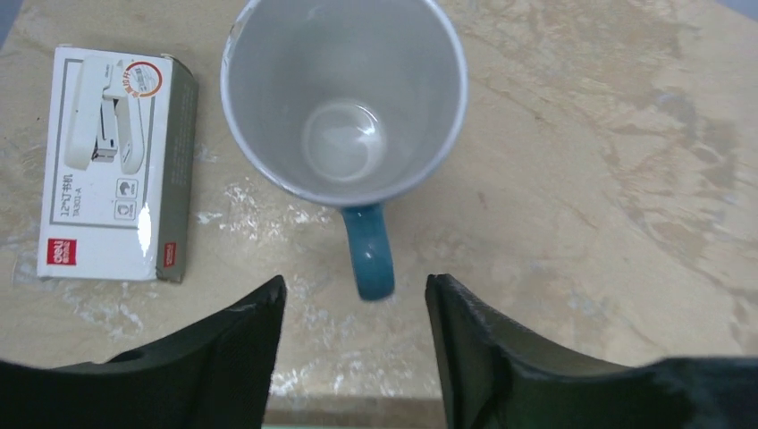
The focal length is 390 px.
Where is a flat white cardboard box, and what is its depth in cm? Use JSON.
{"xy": [112, 161], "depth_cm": 18.1}
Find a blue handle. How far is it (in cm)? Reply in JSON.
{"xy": [371, 255], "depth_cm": 14.5}
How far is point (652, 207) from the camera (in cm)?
25.2
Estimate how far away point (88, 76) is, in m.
0.180
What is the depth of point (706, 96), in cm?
25.9
